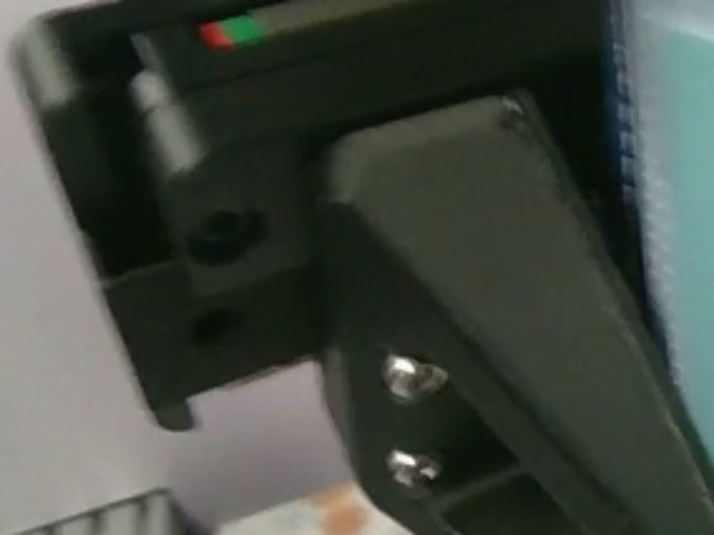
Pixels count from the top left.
- Not the pixel distance, the real one: how far is the point at [225, 310] from the point at [199, 450]?
Options: 635 mm | 355 mm
- 635 mm
- Is distance camera to the point at [225, 310] smaller than 300 mm?
Options: No | Yes
- Yes
- Is the point at [431, 531] or the point at [192, 262] the nearer one?
Options: the point at [431, 531] | the point at [192, 262]
- the point at [192, 262]
- Find which of the point at [657, 405] and the point at [199, 450] lies farther from the camera.
Options: the point at [199, 450] | the point at [657, 405]
- the point at [199, 450]
- Find the depth of the point at [114, 224].
Options: 121 mm | 179 mm | 82 mm
- 121 mm
- Report the point-to-point distance between the point at [657, 405] and the point at [114, 224].
Options: 6 mm | 28 mm | 60 mm | 13 mm
- 60 mm
- How far from the point at [192, 262] is the point at [431, 531]?
Options: 47 mm | 98 mm | 22 mm
- 47 mm
- Where along the depth axis is the point at [451, 347], counting from the camera?
Options: 107 mm | 58 mm
- 107 mm
